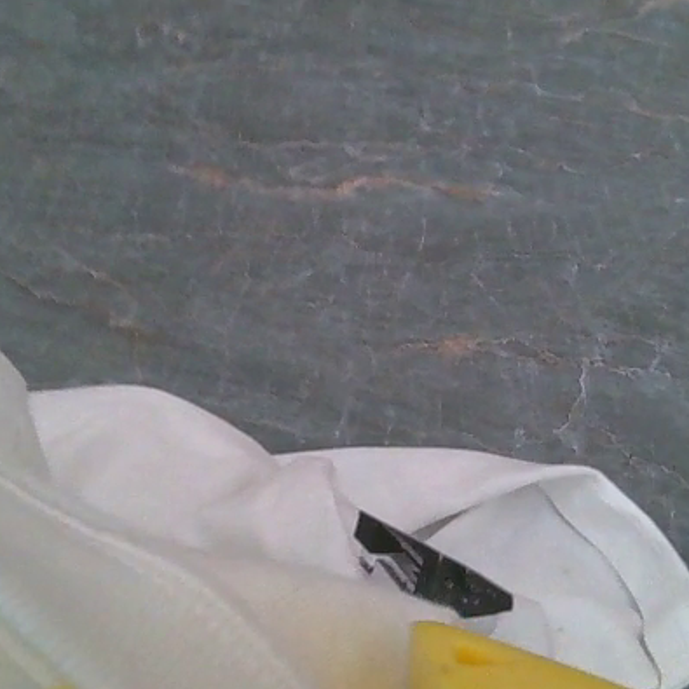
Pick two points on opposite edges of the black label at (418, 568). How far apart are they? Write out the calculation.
Physical span ≈ 5.2 cm
Opposite edges: (354, 533), (499, 613)
Span in the image = √((499 − 354)² + (613 − 533)²) = 166 px
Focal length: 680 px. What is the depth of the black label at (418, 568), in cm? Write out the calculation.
Distance = focal length × physical span / span in the image = 680 × 5.2 / 166 = 21.3 cm
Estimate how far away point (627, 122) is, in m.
0.40
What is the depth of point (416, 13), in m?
0.45
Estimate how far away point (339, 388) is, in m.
0.31
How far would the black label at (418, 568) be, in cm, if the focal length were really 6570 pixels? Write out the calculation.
Distance = focal length × physical span / span in the image = 6570 × 5.2 / 166 = 205.8 cm
